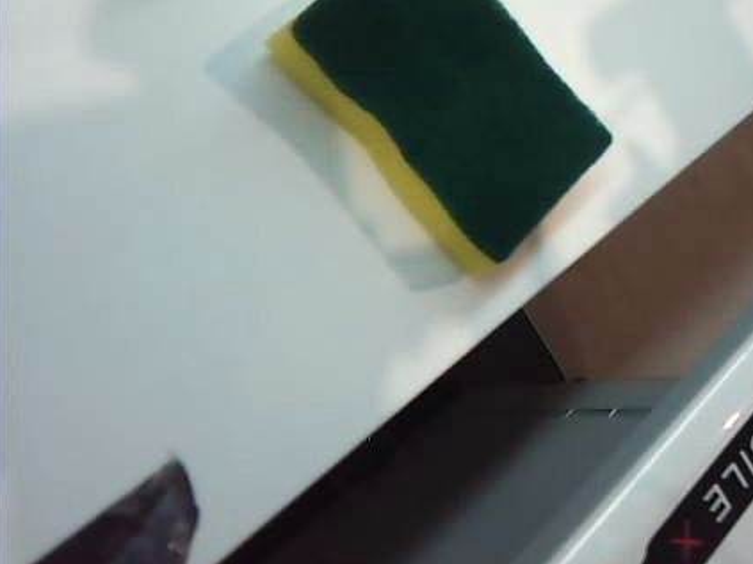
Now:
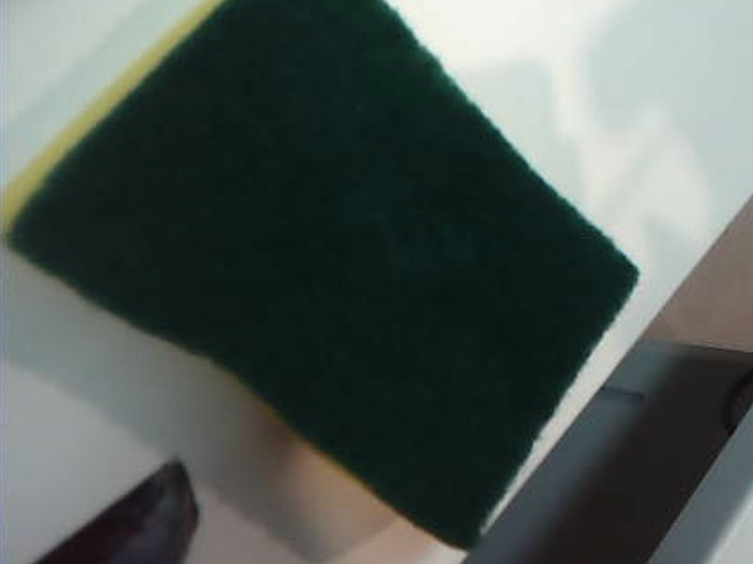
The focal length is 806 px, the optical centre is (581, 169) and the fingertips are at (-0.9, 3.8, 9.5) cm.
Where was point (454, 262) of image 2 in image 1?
[500, 105]
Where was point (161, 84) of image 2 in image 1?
out of view
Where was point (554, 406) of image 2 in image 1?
[555, 201]
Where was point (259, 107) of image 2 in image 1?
out of view
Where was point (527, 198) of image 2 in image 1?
[544, 77]
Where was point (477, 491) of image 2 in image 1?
[508, 232]
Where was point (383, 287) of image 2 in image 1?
[461, 106]
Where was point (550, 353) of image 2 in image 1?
[553, 168]
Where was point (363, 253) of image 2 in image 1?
[451, 86]
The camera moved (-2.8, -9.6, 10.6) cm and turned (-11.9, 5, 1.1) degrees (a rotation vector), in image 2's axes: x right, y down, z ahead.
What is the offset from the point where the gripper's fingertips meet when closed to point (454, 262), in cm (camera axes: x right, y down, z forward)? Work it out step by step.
Same point in image 1: (500, 105)
Lens distortion: small
With the camera's turn undone = (500, 105) rotated by (11.9, -5, -1.1) degrees = (420, -69)
Shift in y = -69 - 262 = -331 px
Pixels from centre = -69 - 169 = -238 px
Depth = (focal length * move down - pixels from centre * move ahead) / shift = (806 * (-9.6) - (-238) * 10.6) / (-331) = (-7737.6 - (-2522.8)) / (-331) = -5214.8 / (-331) = 15.8 cm
Right of the camera = (x - centre x) * depth / focal length = (454 - 581) * 15.8 / 806 = -2.5 cm
Down from the camera = (y - centre y) * depth / focal length = (262 - 169) * 15.8 / 806 = 1.8 cm
Offset = (right, down, depth) - fingertips = (-2.5, 1.8, 15.8) - (-0.9, 3.8, 9.5) = (-1.6, -2.0, 6.3) cm
Between the fingers? no
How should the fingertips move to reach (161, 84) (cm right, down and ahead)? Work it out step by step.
Same point in image 1: out of view, so can't triangulate
Estimated depth ≈ 12.2 cm
Right of the camera = (x - centre x) * depth / focal length = (161 - 581) * 12.2 / 806 = -6.4 cm
Down from the camera = (y - centre y) * depth / focal length = (84 - 169) * 12.2 / 806 = -1.3 cm
Offset = (right, down, depth) - fingertips = (-6.4, -1.3, 12.2) - (-0.9, 3.8, 9.5) = (-5.5, -5.1, 2.7) cm
Between the fingers? no
